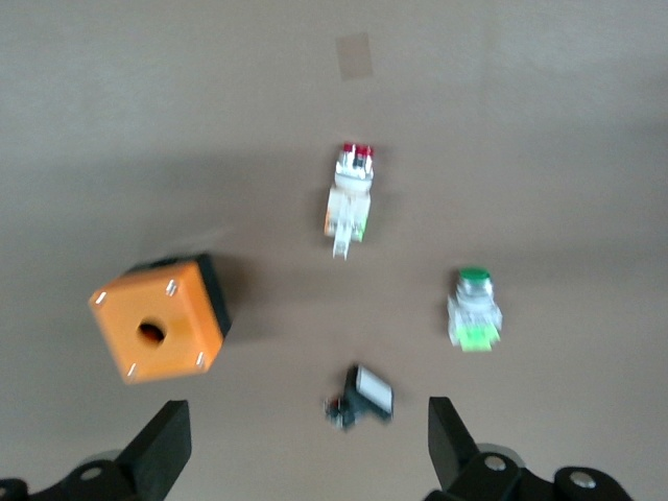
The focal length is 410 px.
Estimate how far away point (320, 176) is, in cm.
32.5
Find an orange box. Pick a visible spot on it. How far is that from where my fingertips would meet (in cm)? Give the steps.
Where the fingertips would meet: at (311, 407), depth ~ 16.4 cm
Orange box: at (161, 315), depth ~ 30.1 cm
Ahead = object depth - fingertip depth = 30.1 - 16.4 = 13.7 cm
Right of the fingertips ~ -12.1 cm
Down from the fingertips ~ -1.7 cm
Total distance = sqrt(ahead**2 + right**2 + down**2) = sqrt(13.7**2 + (-12.1)**2 + (-1.7)**2) = 18.4 cm
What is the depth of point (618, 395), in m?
0.387
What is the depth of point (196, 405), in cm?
40.6
